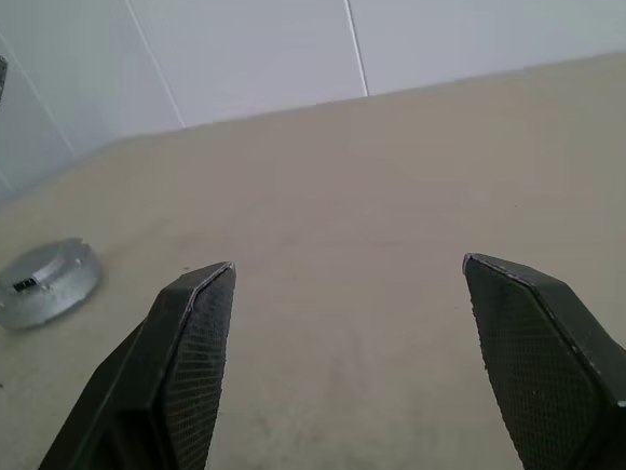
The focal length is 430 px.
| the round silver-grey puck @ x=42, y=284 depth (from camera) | 34.3 centimetres. |
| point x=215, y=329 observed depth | 8.7 centimetres. |
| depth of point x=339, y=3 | 60.1 centimetres. |
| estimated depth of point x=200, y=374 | 7.4 centimetres. |
